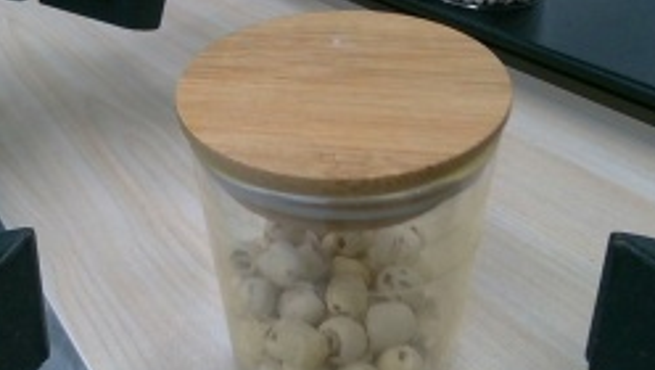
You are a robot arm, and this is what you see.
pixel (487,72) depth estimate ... 131 millimeters
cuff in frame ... no
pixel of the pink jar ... not in view
